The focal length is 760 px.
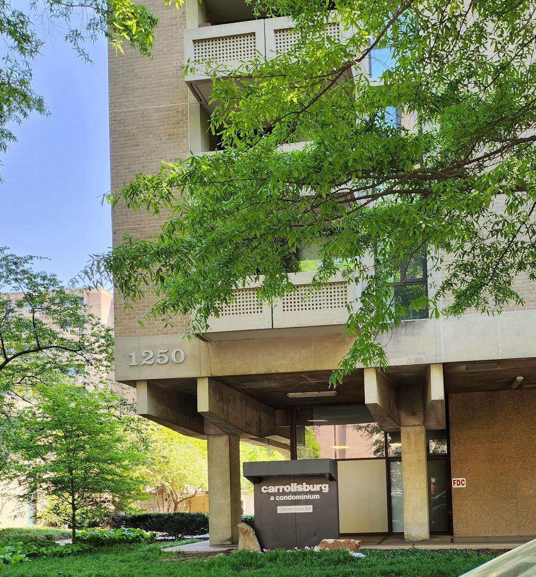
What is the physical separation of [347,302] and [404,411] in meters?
5.98

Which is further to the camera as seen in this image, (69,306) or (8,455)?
(69,306)

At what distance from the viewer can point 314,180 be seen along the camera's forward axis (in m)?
9.14

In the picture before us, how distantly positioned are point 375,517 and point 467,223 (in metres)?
19.1

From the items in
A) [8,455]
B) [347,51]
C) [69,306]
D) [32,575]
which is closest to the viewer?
[347,51]

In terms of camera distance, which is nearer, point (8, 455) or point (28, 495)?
point (8, 455)

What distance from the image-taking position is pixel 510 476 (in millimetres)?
24114

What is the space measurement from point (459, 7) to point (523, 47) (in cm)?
132

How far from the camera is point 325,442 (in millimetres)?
27265

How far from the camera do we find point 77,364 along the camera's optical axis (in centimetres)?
2690

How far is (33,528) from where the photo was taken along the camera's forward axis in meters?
38.2

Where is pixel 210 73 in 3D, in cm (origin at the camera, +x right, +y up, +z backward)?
(-82, 309, -1096)

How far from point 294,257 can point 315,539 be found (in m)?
6.97

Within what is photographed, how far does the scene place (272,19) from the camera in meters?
20.4

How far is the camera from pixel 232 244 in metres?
9.90

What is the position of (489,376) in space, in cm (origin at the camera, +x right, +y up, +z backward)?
(632, -250, -2189)

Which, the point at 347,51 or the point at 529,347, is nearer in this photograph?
the point at 347,51

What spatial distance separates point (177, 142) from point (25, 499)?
11.4 meters

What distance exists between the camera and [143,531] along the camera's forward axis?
1053 inches

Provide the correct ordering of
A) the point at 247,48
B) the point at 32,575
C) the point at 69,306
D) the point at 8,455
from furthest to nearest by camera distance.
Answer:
the point at 69,306 > the point at 247,48 > the point at 8,455 > the point at 32,575

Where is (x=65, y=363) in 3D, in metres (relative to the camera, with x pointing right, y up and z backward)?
(-7.20, -2.68, -27.11)

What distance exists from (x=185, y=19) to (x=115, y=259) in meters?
14.1

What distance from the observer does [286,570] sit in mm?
11980
